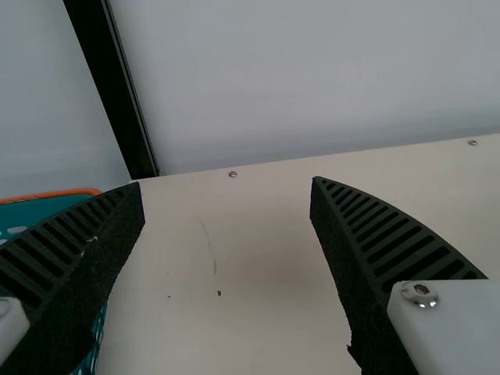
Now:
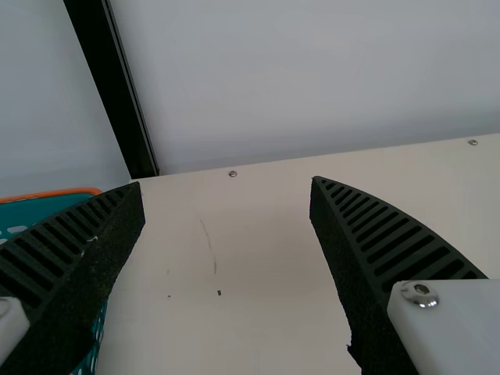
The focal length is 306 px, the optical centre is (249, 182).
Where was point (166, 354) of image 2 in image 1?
[166, 355]
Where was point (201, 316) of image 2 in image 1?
[201, 316]
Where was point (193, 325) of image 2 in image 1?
[193, 326]
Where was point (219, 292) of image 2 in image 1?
[219, 293]
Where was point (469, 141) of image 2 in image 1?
[469, 142]
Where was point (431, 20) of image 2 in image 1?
[432, 20]
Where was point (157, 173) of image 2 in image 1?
[157, 174]
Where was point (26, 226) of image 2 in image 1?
[26, 227]
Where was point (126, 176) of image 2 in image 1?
[126, 176]
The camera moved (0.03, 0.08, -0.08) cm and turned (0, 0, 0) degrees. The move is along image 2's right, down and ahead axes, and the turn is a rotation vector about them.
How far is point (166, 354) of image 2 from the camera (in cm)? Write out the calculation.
Match in image 1: (166, 355)
Lens distortion: small
Without the rotation = (166, 355) rotated by (0, 0, 0) degrees = (166, 355)
Disparity in y = 355 − 354 = 1 px, too small to triangulate
Estimated depth ≈ 30.8 cm
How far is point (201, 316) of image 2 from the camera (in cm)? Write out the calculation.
Match in image 1: (201, 316)
Lens distortion: small
Without the rotation = (201, 316) rotated by (0, 0, 0) degrees = (201, 316)
Disparity in x = 201 − 201 = 0 px, too small to triangulate
Estimated depth ≈ 33.5 cm
